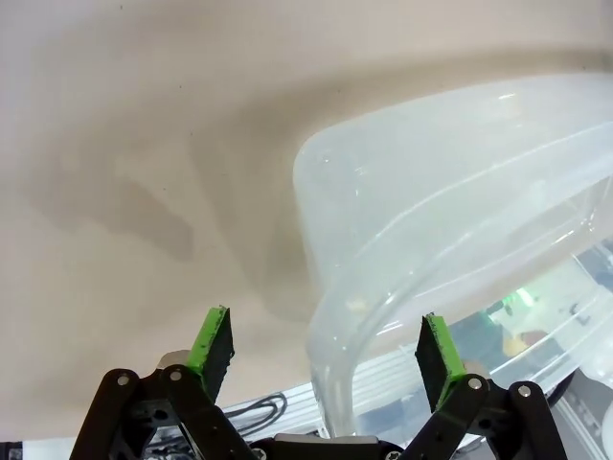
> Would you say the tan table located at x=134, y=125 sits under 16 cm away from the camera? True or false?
True
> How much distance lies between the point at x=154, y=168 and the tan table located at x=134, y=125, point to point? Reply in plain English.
My estimate is 2 cm.
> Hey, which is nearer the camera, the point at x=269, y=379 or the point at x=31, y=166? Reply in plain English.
It looks like the point at x=31, y=166 is nearer.
